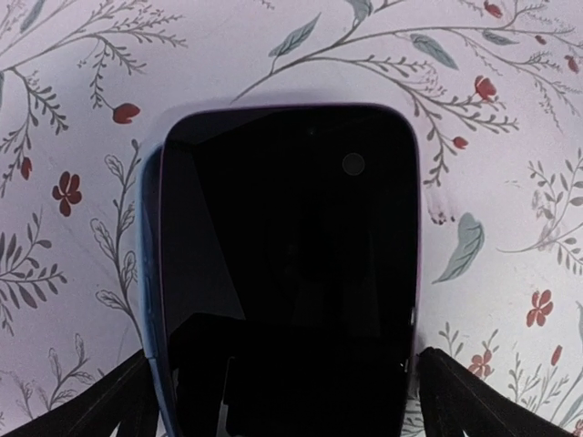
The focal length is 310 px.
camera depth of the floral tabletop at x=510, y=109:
10.2 centimetres
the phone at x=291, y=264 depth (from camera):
9.4 centimetres
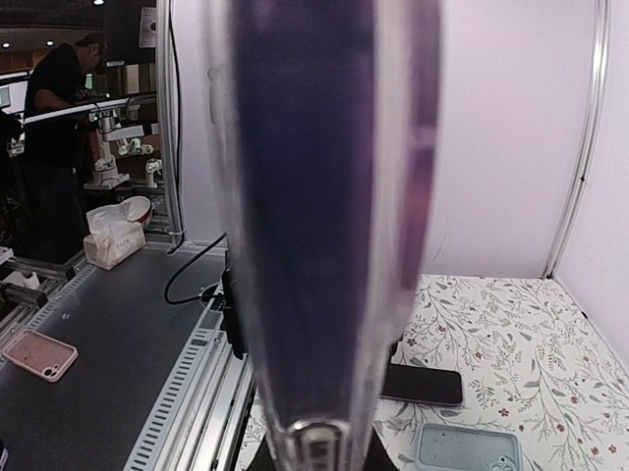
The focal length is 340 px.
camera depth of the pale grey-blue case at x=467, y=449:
35.2 centimetres
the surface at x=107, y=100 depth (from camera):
66.6 centimetres
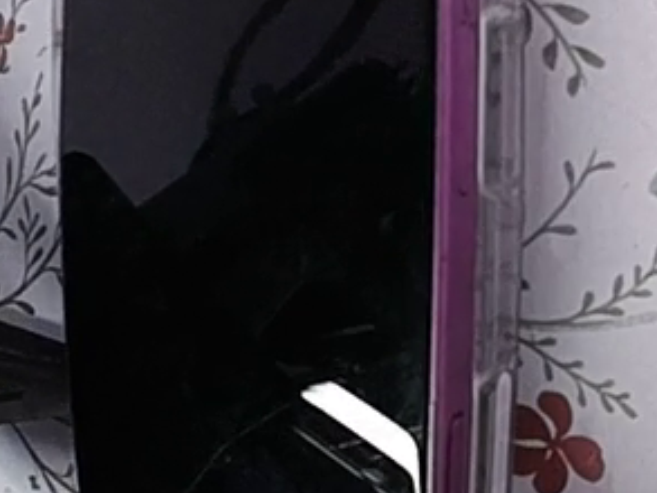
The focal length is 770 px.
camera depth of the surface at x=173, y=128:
9.9 centimetres
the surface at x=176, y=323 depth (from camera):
10.0 centimetres
